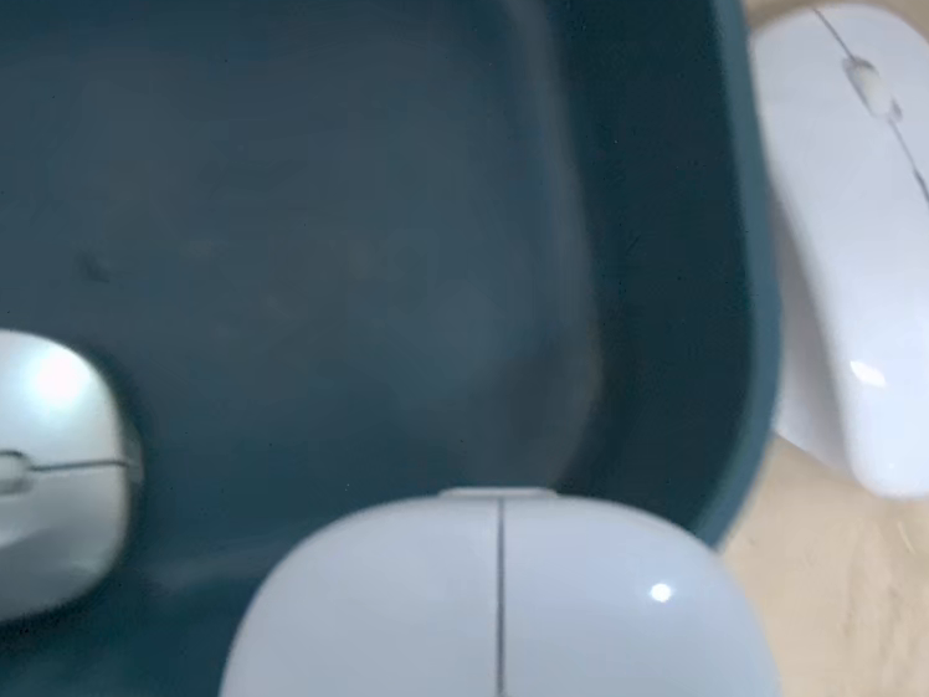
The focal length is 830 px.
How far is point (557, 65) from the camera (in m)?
0.184
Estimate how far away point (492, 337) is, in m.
0.184
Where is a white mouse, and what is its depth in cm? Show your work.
Location: (907, 254)
Opposite edges: (886, 11), (919, 497)
Size in pixels = sqrt((919 - 886)^2 + (497 - 11)^2) = 487 px
Real size ≈ 10.6 cm
Distance = focal length * real size / size in pixels = 830 * 10.6 / 487 = 18.1 cm
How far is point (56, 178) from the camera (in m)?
0.170
